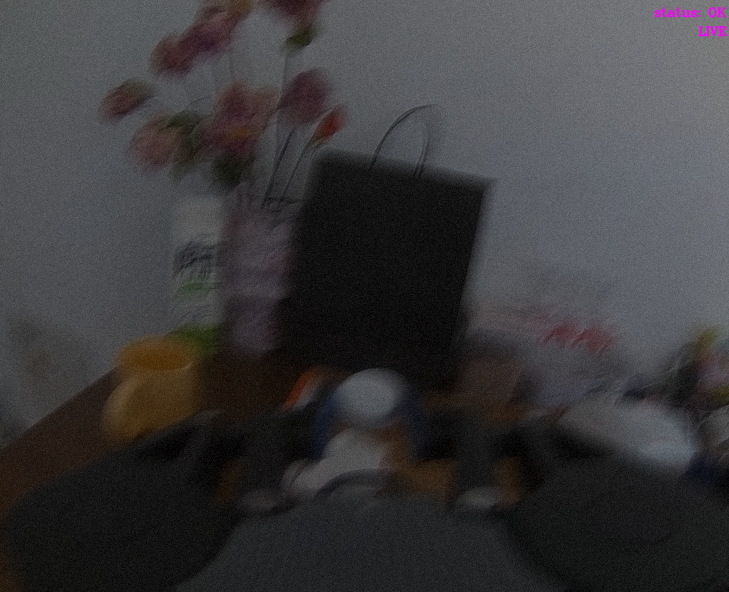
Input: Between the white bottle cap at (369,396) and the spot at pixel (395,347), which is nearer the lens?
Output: the white bottle cap at (369,396)
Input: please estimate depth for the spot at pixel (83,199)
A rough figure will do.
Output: ~67 cm
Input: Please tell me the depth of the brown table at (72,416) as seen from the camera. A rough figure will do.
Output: ~32 cm
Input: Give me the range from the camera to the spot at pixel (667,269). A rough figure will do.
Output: ~58 cm
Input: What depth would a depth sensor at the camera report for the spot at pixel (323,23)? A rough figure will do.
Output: ~55 cm
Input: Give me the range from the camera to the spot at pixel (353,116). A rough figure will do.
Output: ~59 cm
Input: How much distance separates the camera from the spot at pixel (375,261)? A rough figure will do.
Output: ~53 cm
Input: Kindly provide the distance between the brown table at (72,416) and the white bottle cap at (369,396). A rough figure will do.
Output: ~39 cm
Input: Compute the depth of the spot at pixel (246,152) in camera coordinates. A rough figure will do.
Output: ~45 cm
